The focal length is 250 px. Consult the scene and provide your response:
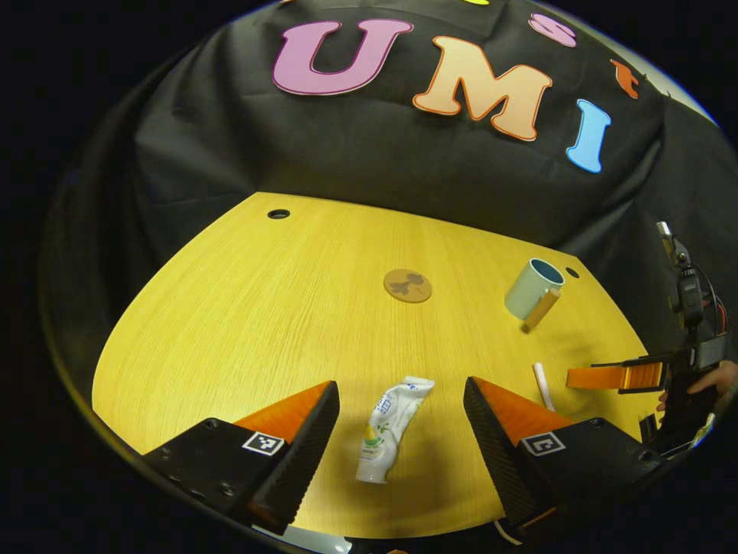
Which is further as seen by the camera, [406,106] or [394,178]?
[394,178]

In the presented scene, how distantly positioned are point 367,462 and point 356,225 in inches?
19.93

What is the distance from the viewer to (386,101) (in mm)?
430

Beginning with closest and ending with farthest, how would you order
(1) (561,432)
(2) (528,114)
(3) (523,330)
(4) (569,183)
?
(1) (561,432) → (3) (523,330) → (2) (528,114) → (4) (569,183)

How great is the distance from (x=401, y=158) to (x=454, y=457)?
0.653m

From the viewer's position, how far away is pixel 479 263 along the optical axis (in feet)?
1.669

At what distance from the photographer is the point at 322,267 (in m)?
0.409

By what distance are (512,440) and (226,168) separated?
0.757 m

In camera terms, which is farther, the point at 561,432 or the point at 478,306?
the point at 478,306

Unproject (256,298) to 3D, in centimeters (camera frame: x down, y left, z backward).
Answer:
(3.3, 16.1, -32.3)

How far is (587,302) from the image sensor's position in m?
0.445

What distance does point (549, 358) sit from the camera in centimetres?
29.9

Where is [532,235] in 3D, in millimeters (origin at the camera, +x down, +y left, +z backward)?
(-161, -525, -661)

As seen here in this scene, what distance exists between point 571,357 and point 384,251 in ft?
1.405

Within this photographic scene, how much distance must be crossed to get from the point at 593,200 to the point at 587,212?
2.35 inches

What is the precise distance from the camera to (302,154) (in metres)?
0.533

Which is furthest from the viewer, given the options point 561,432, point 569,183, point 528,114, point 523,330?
point 569,183

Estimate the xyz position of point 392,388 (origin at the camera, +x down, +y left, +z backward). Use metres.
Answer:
(0.125, -0.020, -0.219)

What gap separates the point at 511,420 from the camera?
0.079 meters

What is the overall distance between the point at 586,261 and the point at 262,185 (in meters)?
1.213

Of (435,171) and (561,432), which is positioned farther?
(435,171)

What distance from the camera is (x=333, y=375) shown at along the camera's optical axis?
0.251m

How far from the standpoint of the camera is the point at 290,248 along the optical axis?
434mm
